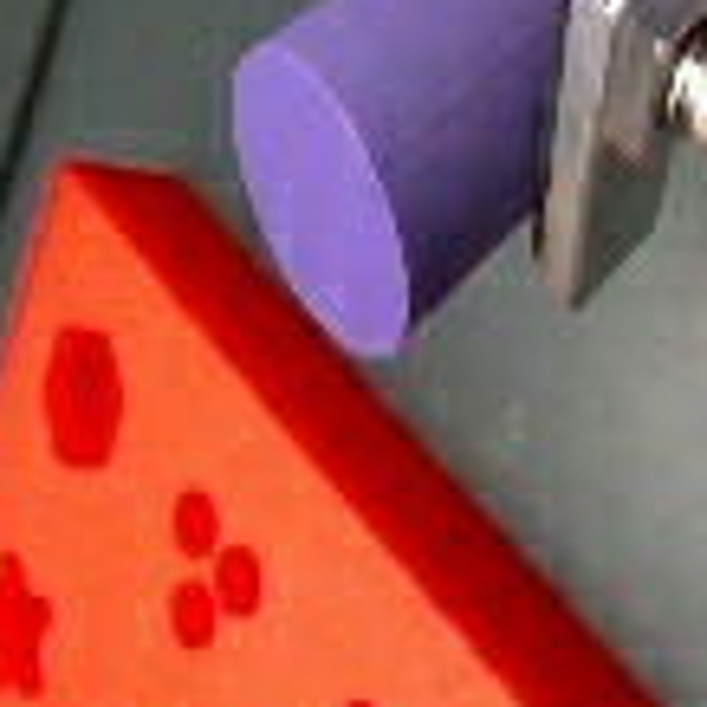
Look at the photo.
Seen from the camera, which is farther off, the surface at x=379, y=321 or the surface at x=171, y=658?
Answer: The surface at x=171, y=658
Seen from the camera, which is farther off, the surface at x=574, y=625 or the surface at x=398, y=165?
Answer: The surface at x=574, y=625
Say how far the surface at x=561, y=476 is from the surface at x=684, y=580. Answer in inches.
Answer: 1.6 in
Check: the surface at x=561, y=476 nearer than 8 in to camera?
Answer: No
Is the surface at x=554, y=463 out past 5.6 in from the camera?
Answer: Yes
